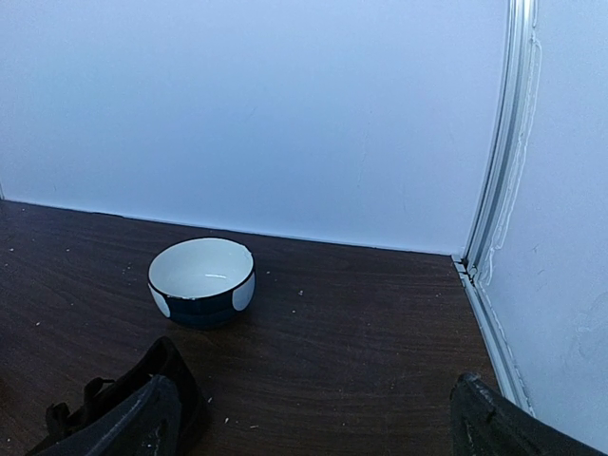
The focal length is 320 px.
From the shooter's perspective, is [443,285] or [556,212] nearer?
[556,212]

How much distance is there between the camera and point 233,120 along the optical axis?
47.3 cm

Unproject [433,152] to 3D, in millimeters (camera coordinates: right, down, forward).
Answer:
(187, -110, 450)

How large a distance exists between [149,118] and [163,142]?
51 millimetres

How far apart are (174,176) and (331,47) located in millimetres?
335

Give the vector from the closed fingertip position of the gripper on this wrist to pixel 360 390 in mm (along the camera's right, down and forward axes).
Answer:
(45, 93, 168)

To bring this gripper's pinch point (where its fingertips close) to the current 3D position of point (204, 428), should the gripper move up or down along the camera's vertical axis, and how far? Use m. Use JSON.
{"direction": "down", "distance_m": 0.109}

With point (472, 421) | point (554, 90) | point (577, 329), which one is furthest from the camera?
point (554, 90)

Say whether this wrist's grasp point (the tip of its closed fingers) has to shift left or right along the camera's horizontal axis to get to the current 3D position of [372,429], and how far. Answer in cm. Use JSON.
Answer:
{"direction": "right", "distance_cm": 5.1}

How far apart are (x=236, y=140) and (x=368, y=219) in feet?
0.802

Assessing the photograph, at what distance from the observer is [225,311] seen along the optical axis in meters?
0.289

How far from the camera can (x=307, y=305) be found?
36.5cm

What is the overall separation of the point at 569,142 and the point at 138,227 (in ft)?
2.122

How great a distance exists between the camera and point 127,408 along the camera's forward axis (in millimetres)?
68

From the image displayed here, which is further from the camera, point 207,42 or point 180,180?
point 180,180

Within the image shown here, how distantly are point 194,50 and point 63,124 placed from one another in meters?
0.348

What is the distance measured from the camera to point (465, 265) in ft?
1.654

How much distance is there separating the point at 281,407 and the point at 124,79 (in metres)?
0.555

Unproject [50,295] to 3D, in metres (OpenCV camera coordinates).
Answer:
(-0.341, 0.092, 0.324)

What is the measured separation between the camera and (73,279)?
0.362 m

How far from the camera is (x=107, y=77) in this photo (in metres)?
0.464

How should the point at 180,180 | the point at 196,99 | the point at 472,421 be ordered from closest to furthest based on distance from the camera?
the point at 472,421, the point at 196,99, the point at 180,180

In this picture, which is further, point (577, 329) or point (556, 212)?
point (556, 212)

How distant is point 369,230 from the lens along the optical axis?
0.518 meters

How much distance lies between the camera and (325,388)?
26.3 cm

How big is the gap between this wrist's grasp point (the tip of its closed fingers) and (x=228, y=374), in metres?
0.209

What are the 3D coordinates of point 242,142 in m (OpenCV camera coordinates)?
(-0.103, -0.131, 0.485)
